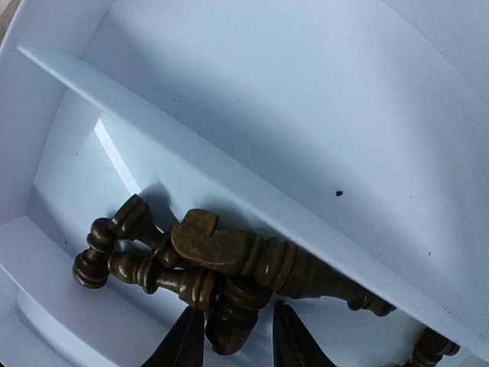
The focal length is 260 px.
Distance of the pawn at column 233, row 319 from the gripper fingertips? Reply in plain English.
Answer: Measured at the fingertips, my distance to the pawn at column 233, row 319 is 1.3 cm.
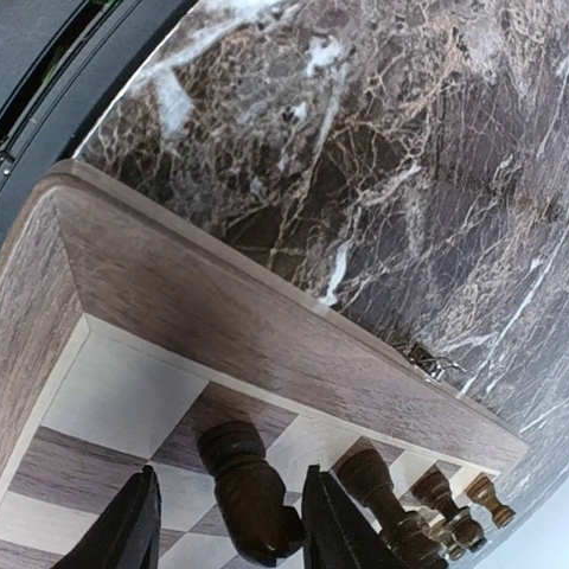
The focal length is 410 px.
Distance of the dark pawn at column 266, row 528 from the gripper fingertips? Reply in plain English.
Answer: Measured at the fingertips, my distance to the dark pawn at column 266, row 528 is 1.6 cm.
